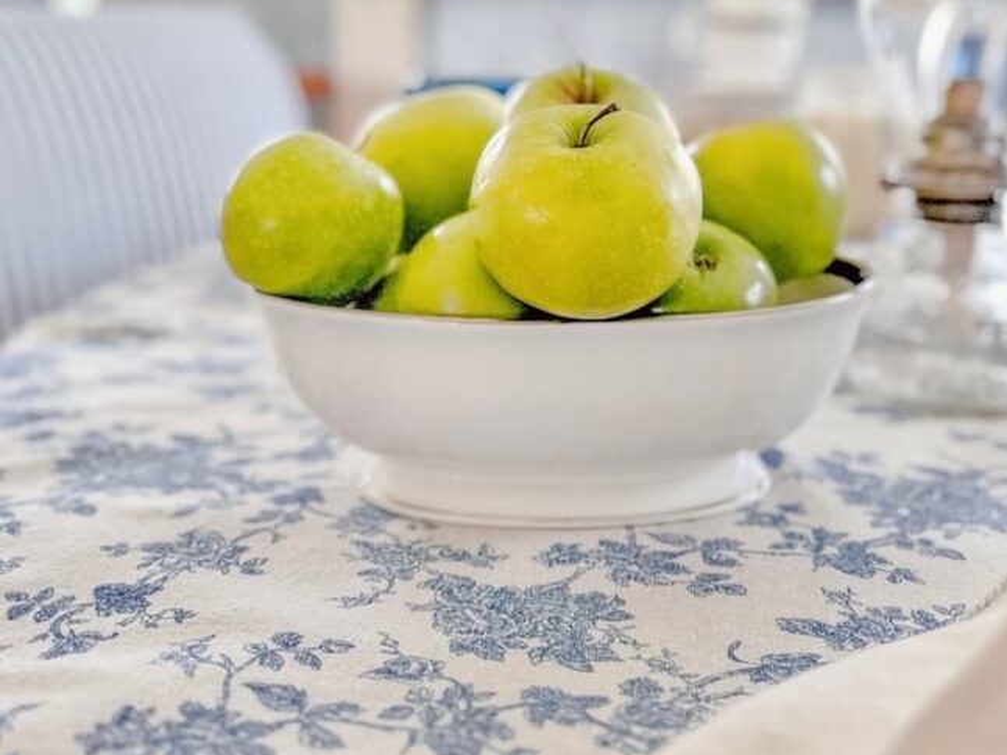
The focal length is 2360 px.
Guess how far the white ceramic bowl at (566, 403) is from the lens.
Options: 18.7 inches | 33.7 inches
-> 33.7 inches
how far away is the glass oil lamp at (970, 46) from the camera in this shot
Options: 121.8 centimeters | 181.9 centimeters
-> 121.8 centimeters
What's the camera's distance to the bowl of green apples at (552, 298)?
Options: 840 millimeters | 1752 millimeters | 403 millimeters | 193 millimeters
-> 840 millimeters
